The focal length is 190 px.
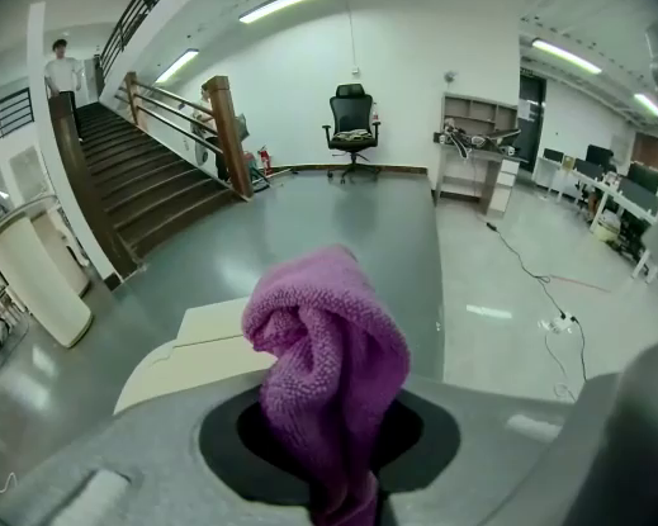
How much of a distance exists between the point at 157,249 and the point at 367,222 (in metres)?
1.655

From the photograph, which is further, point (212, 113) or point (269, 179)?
point (269, 179)

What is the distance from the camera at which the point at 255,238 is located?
1.173 metres

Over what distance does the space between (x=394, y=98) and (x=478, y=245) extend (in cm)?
193.0

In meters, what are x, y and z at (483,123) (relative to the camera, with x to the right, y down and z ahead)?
(1.731, -1.597, 1.526)

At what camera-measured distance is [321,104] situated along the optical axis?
2.182m

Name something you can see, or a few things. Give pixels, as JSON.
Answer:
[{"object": "staircase", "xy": [146, 179]}, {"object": "cloth", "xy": [330, 360]}]

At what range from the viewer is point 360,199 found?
5.072 feet

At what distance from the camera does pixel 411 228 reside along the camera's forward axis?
1076 millimetres

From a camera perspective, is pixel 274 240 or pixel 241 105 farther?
pixel 241 105

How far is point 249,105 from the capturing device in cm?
251.8

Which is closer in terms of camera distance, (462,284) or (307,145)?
(462,284)

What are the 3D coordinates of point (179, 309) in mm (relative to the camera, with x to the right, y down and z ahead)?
(-676, 207, 724)

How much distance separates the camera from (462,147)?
5.049 feet

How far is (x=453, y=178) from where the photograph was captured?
6.741 ft

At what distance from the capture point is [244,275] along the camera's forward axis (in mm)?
876

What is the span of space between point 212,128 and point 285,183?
1.075 m

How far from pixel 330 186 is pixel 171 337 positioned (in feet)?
6.061
